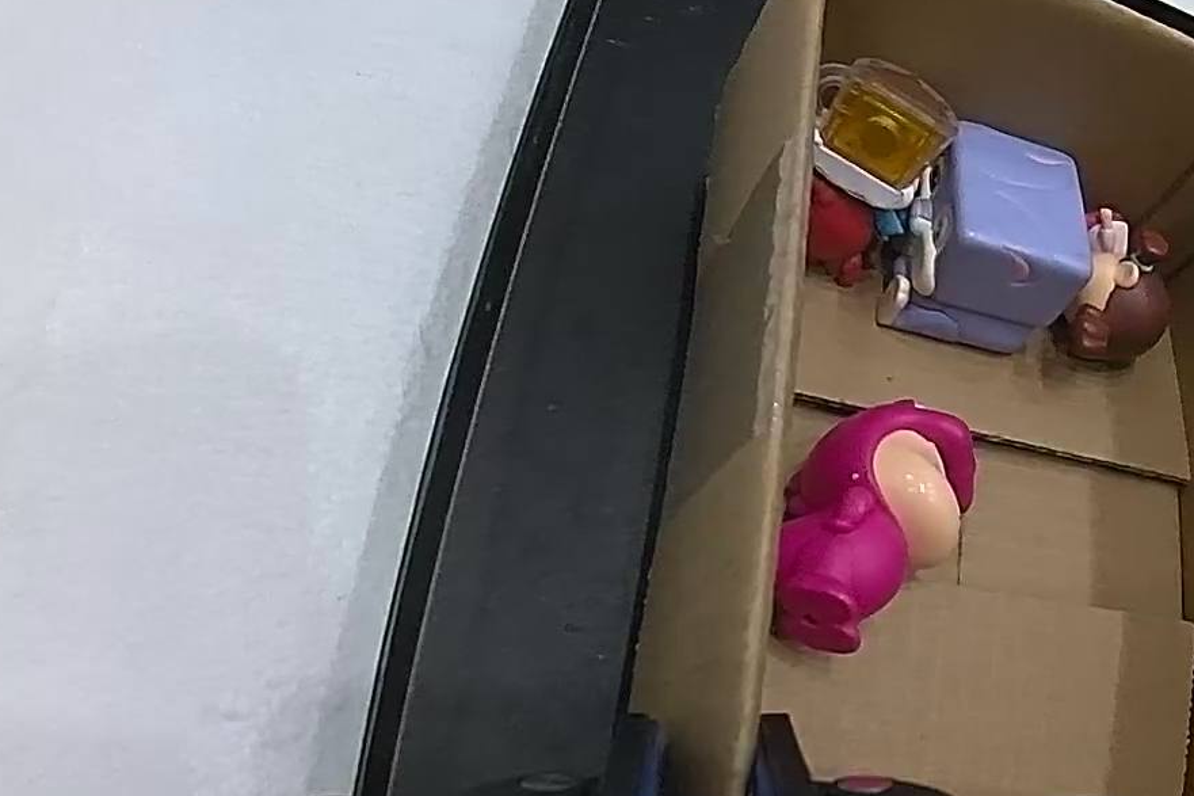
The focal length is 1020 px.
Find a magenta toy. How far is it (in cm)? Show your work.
Location: (880, 495)
Edges: (828, 651), (909, 400)
Size in the image = sqrt((909 - 828)^2 + (651 - 400)^2) = 264 px
Physical size: about 6.2 cm
Distance from the camera = focal length * physical size / size in the image = 1020 * 6.2 / 264 = 24.0 cm
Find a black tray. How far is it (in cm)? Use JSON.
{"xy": [518, 600], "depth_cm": 24.0}
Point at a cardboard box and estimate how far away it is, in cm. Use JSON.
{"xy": [1189, 600], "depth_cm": 26.6}
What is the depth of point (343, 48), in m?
0.279
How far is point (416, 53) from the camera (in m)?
0.282
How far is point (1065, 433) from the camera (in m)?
0.273
